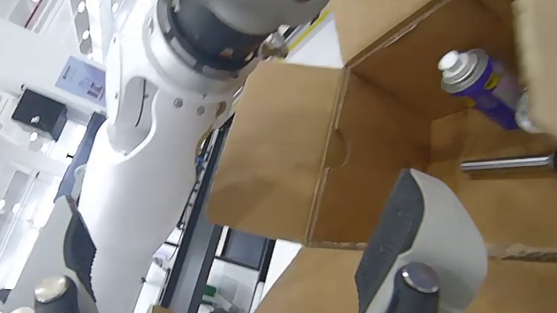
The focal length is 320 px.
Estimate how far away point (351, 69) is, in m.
0.399
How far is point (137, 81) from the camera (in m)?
0.215
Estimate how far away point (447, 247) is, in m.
0.077
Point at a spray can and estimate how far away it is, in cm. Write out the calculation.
Pixel: (471, 76)
Endpoints: (471, 105), (498, 63)
Apparent size = √((498 − 471)² + (105 − 63)²) = 50 px
True size ≈ 4.4 cm
Depth = focal length × true size ÷ apparent size = 320 × 4.4 ÷ 50 = 28.2 cm
